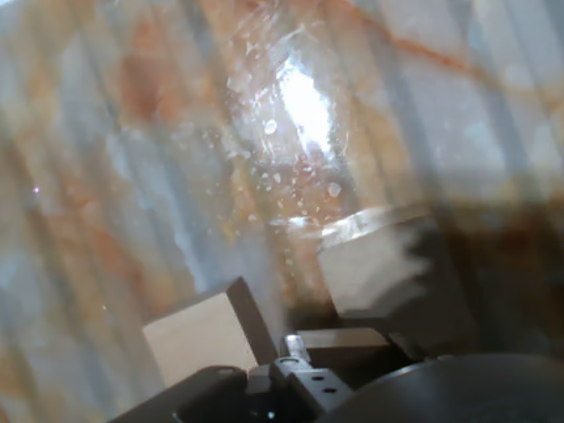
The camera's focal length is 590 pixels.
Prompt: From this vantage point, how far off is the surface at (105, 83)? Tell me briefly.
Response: The estimated depth of the surface at (105, 83) from the camera is 34.6 cm.

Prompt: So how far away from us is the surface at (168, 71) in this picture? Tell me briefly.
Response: Measured from the camera, the surface at (168, 71) is 34.2 cm away.

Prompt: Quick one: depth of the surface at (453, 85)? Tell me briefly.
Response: The surface at (453, 85) is at a depth of 32.7 cm.

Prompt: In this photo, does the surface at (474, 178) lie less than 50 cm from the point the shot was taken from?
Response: yes

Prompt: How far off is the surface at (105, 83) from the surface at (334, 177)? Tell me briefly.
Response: Going straight from the surface at (334, 177) to the surface at (105, 83) covers 14.6 cm.

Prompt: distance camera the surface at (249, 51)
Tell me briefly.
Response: From the viewpoint of this photo, the surface at (249, 51) is 33.6 cm away.

